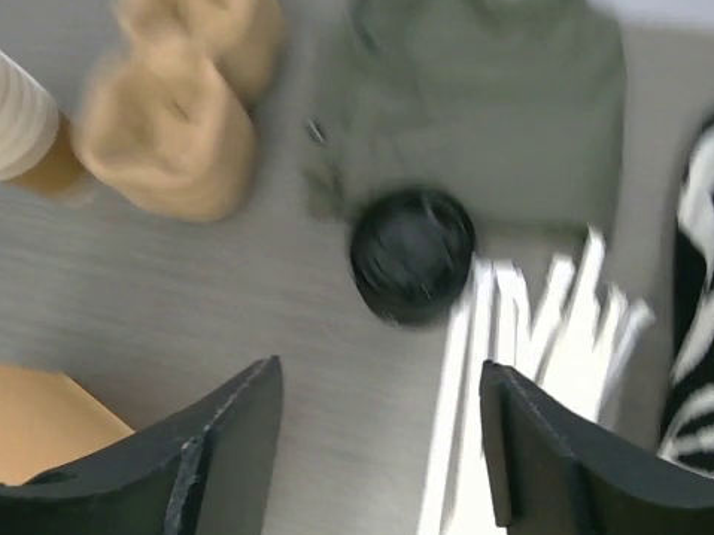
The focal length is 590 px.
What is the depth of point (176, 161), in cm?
40.3
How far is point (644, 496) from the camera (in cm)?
6.3
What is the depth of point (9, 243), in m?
0.519
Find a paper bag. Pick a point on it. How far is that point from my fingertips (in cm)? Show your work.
Where the fingertips would meet: at (383, 375), depth: about 14.9 cm
Paper bag: at (164, 133), depth: about 45.3 cm
Forward = object depth - fingertip depth = 45.3 - 14.9 = 30.4 cm
Right of the fingertips: about -17.6 cm
Down from the fingertips: about -15.2 cm
Straight-line distance = sqrt(forward^2 + right^2 + down^2) = sqrt(30.4^2 + (-17.6)^2 + (-15.2)^2) = 38.3 cm
